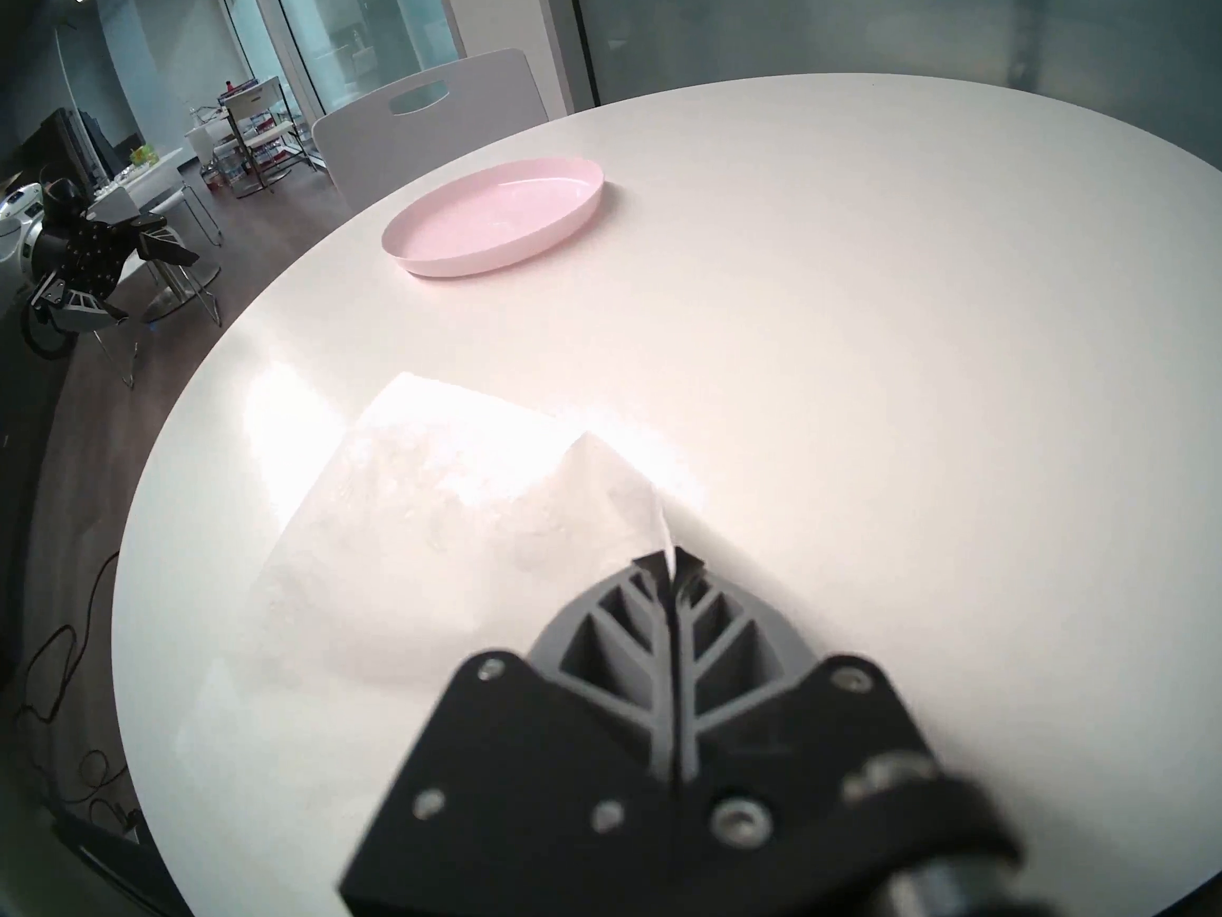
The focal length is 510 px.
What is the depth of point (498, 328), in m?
0.302
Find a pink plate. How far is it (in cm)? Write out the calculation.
Location: (499, 215)
Edge pixels: (387, 252), (603, 182)
Size in the image = √((603 - 387)² + (252 - 182)²) = 227 px
Real size ≈ 18.3 cm
Depth = focal length · real size / size in the image = 510 · 18.3 / 227 = 41.1 cm
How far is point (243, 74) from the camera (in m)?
3.888
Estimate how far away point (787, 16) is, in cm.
76.4
